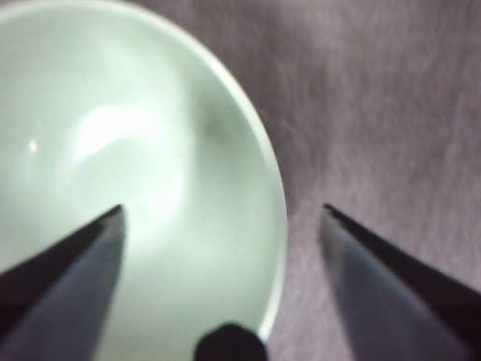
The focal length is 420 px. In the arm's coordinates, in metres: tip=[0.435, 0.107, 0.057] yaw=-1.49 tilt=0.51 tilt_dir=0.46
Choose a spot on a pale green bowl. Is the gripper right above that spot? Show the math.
Pale green bowl: pixel (67, 106)
Spot straight below the gripper: (240, 207)
Offset right in the picture ≈ -0.074 m
Offset up in the picture ≈ 0.041 m
Picture right, in the arm's axes = (cos(yaw), sin(yaw)) = (cos(-1.49), sin(-1.49)) = (0.081, -0.997)
Picture up, in the arm's axes = (-sin(yaw), cos(yaw)) = (0.997, 0.081)
Move = offset right × picture right + offset up × picture up = -0.074 × (0.081, -0.997) + 0.041 × (0.997, 0.081) = (0.035, 0.077) m
New position = tip + move = (0.435, 0.107) + (0.035, 0.077) = (0.470, 0.184) m
Length of the move = √(0.035² + 0.077²) = 0.085 m
Lined up (within 0.02 m)? 0.085 ≥ 0.02, so no
